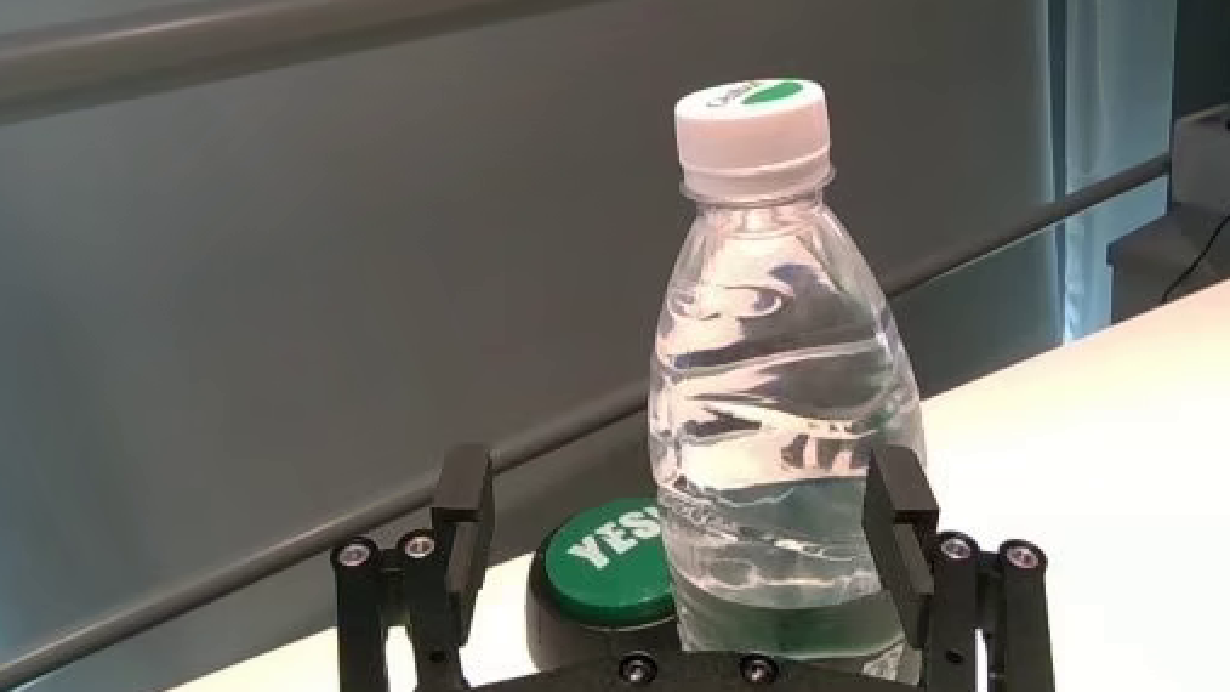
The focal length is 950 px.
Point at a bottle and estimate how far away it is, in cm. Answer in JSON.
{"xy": [777, 384], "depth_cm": 18.5}
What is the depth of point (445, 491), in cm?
15.5
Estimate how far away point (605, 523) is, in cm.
36.7
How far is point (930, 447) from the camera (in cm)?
45.1
